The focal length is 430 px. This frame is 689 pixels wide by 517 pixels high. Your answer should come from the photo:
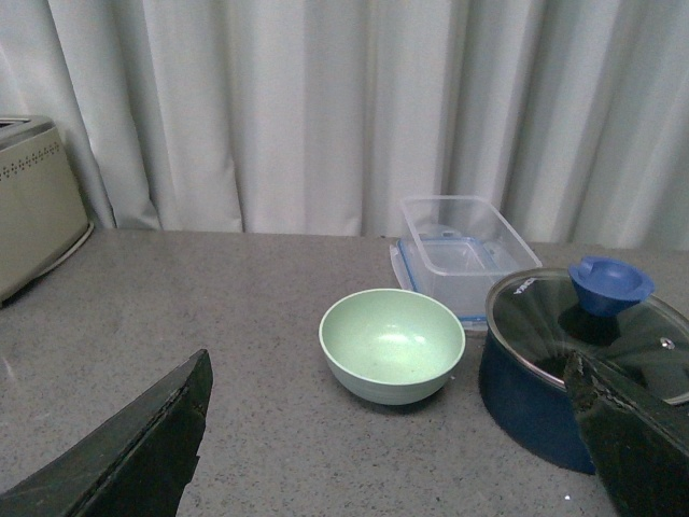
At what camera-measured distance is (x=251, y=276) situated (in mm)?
587

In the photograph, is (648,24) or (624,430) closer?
(624,430)

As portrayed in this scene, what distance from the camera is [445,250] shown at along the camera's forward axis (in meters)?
0.658

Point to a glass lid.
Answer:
(546, 325)

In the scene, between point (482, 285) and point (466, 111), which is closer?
point (482, 285)

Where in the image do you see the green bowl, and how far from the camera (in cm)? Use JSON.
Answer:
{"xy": [393, 343], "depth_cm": 45.2}

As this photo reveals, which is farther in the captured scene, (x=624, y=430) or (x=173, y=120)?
(x=173, y=120)

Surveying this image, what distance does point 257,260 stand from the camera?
0.625 metres

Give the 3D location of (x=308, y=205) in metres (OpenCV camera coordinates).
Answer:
(-0.056, -0.090, 0.656)

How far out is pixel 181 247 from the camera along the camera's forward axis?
0.657m

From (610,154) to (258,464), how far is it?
0.653 meters

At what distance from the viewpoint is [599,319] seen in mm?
338

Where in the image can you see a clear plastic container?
[463,251]

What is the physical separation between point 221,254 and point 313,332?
0.232m

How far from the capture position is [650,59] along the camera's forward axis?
1.868ft

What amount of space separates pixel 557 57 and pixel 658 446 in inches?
25.23

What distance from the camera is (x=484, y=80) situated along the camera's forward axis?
23.36 inches

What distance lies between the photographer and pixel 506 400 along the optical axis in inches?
14.06

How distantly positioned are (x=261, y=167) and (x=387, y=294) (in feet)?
0.982

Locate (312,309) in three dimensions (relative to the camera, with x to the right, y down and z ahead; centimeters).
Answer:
(-3.9, 5.5, 52.1)
